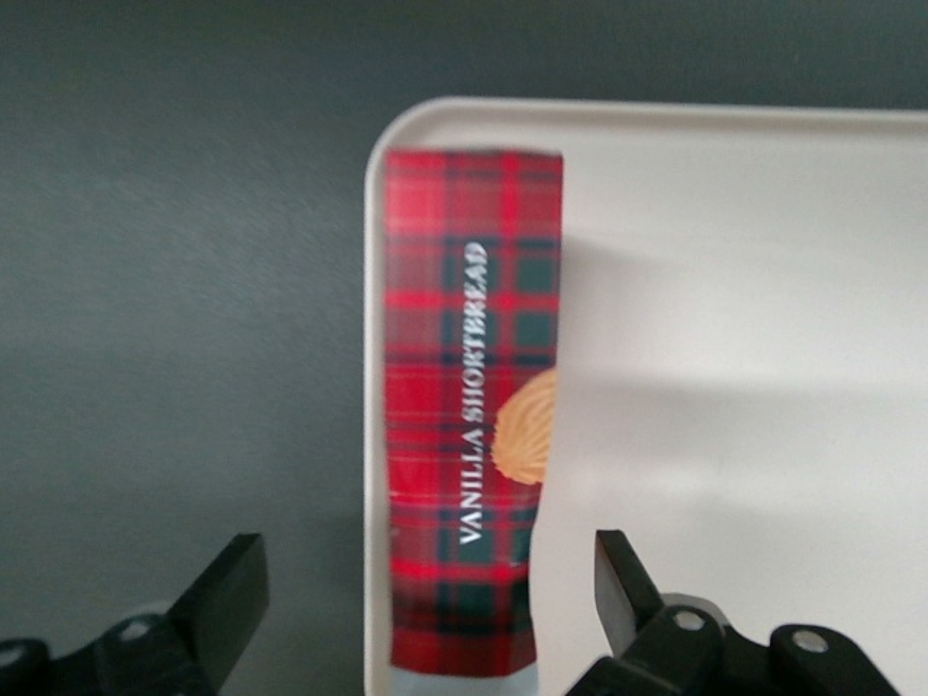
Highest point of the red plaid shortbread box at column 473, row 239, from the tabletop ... 10.7 cm
